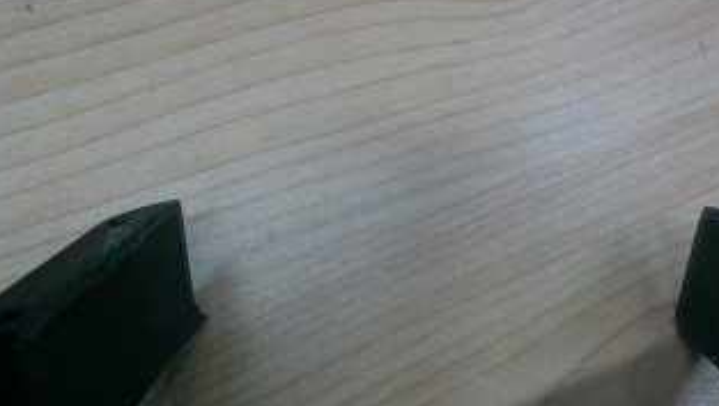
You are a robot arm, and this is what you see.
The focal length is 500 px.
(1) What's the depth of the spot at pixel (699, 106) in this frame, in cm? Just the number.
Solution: 11.1
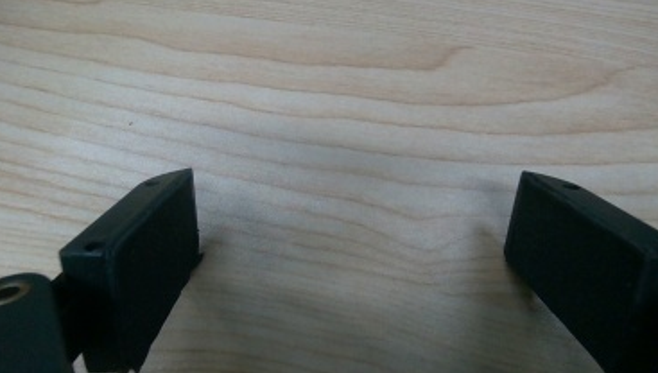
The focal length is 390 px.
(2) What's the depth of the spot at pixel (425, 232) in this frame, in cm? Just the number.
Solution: 10.5
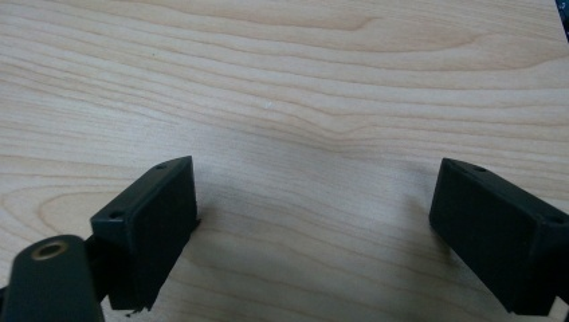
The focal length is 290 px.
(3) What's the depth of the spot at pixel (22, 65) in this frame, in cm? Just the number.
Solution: 13.6
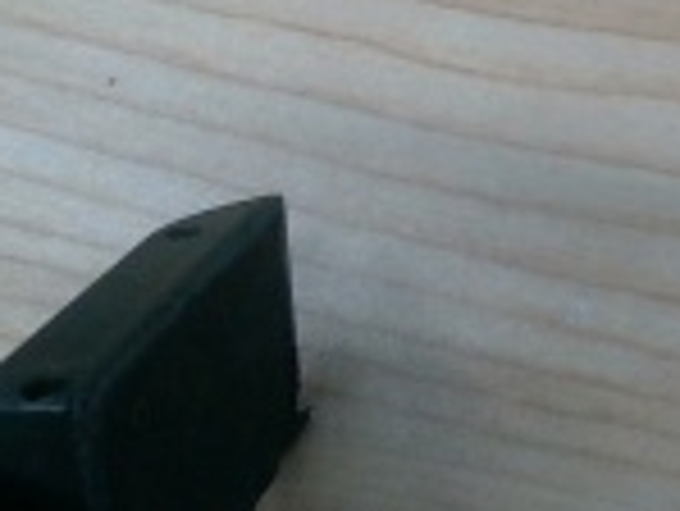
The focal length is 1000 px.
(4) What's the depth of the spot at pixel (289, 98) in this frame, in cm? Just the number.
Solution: 12.4
